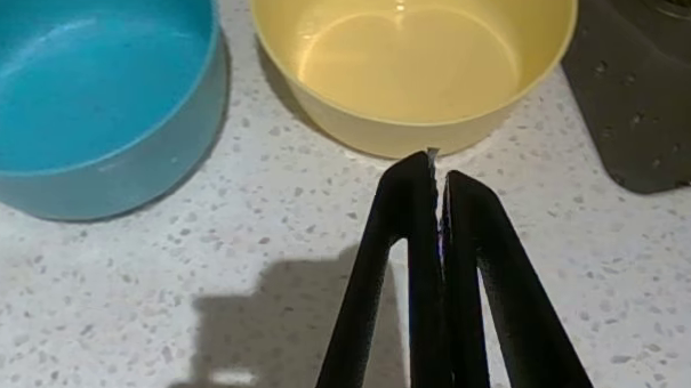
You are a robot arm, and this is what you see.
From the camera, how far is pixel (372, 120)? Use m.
0.269 m
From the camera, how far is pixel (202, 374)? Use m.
0.266 m
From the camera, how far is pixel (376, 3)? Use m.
0.343 m
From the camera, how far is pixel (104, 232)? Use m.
0.292 m
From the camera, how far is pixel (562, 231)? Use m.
0.291 m
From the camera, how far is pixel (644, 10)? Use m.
0.342 m
